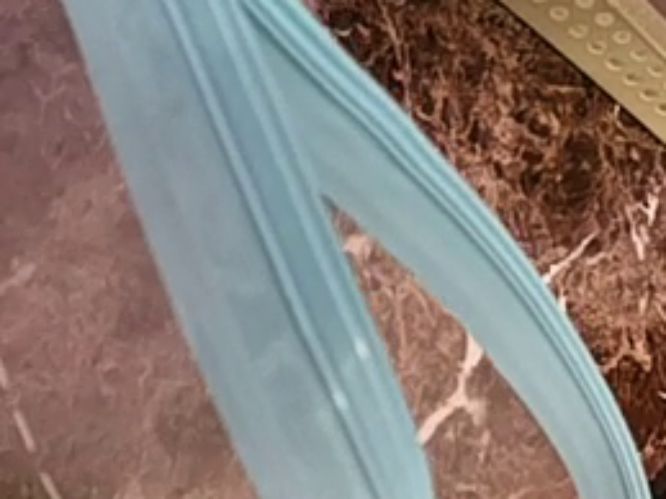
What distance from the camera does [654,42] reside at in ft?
1.248

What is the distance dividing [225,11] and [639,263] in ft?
1.268

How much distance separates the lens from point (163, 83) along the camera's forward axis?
0.242 feet

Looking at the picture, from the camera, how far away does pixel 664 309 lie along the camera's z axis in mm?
429

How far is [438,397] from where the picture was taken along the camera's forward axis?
1.051 ft

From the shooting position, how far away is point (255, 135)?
0.249 ft

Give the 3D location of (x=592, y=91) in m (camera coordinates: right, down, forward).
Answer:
(0.133, -0.080, 0.434)

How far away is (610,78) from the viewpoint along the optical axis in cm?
42.1

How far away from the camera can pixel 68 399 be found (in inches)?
9.25

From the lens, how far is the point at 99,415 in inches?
9.43

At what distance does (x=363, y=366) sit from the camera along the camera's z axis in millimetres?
82

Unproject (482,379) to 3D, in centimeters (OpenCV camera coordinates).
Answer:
(5.8, 5.1, 33.7)

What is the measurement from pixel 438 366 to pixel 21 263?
15.9 cm

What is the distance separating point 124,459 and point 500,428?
157 mm

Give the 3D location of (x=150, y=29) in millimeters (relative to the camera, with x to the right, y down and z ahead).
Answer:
(-16, -19, 73)

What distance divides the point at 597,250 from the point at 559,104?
0.239 ft
